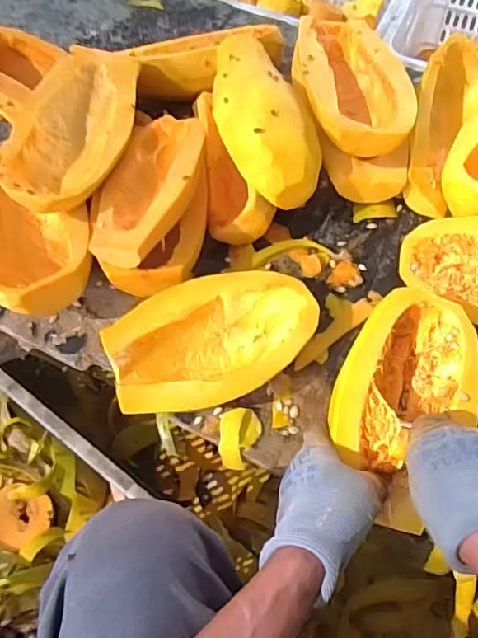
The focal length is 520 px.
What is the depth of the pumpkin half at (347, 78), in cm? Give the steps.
Edge pixels: (304, 16), (385, 156)
Physical size ≈ 18.8 cm
Apparent size = √((385 − 304)² + (156 − 16)²) = 162 px
Distance from the camera = focal length × physical size / apparent size = 520 × 18.8 / 162 = 60.3 cm
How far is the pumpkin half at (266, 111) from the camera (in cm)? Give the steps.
Edge pixels: (218, 47), (309, 199)
Physical size ≈ 19.9 cm
Apparent size = √((309 − 218)² + (199 − 47)²) = 177 px
Distance from the camera = focal length × physical size / apparent size = 520 × 19.9 / 177 = 58.5 cm
